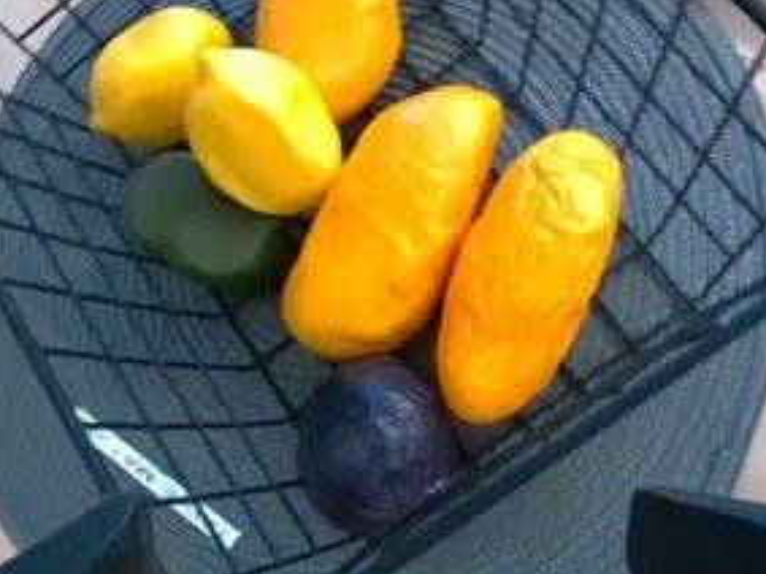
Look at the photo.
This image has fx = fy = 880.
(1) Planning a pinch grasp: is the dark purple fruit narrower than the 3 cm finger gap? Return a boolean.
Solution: false
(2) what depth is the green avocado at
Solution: 35.5 cm or so.
